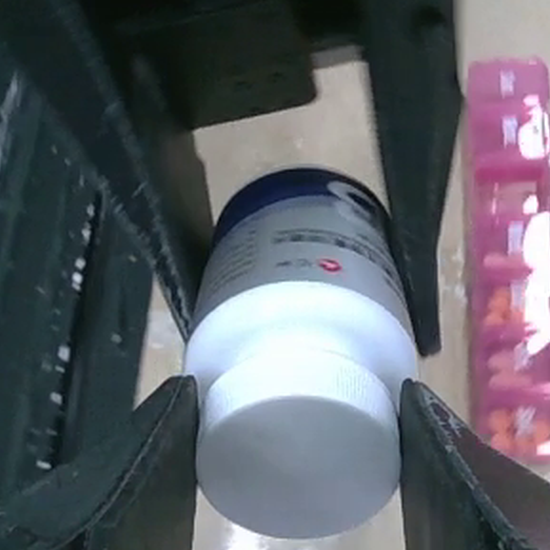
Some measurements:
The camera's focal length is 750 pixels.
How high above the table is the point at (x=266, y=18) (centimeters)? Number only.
20.6
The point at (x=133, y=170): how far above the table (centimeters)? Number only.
20.8
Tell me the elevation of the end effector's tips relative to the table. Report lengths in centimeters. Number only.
20.9
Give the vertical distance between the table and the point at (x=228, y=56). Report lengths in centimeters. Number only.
19.4
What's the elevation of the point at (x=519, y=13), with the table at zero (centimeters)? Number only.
0.0
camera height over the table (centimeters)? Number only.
35.5
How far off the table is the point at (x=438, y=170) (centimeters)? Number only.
19.9
